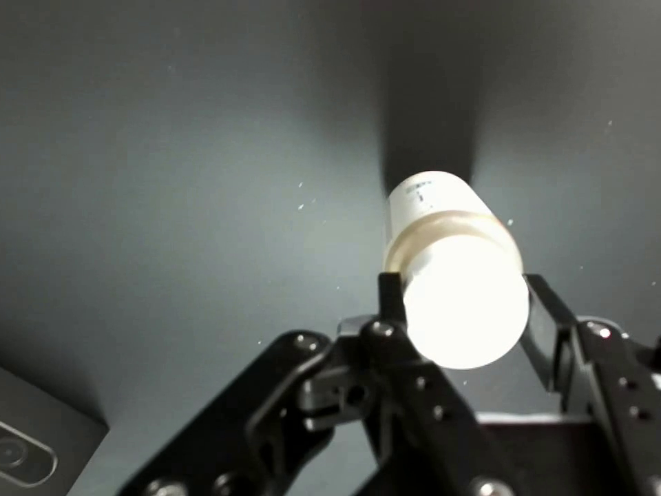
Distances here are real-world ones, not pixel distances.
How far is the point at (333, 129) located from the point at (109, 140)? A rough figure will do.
It comes to 121 millimetres.
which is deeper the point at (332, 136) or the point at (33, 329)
The point at (33, 329) is farther.
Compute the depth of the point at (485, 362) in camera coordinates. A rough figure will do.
160 millimetres or so.
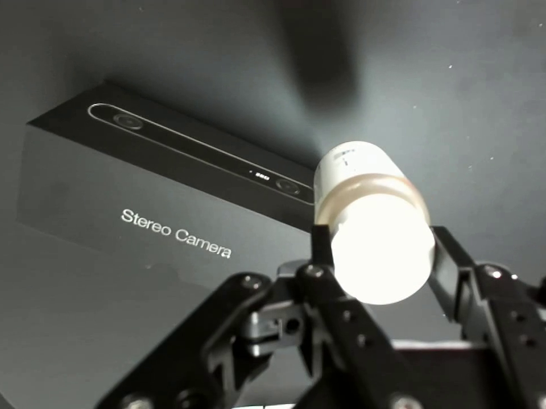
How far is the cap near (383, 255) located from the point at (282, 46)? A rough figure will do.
It comes to 209 millimetres.
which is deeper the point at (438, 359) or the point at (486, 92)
The point at (486, 92) is farther.
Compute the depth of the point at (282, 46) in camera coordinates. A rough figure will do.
312 millimetres or so.
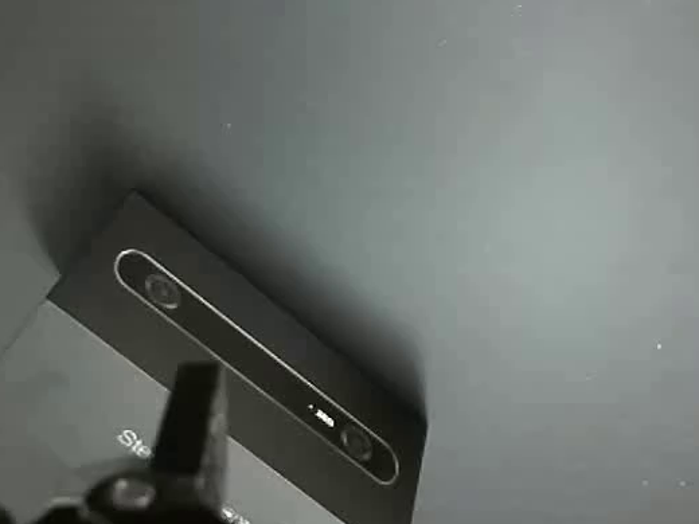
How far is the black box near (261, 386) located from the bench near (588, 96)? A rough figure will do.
It comes to 195 millimetres.
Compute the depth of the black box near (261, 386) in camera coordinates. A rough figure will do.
460 millimetres or so.
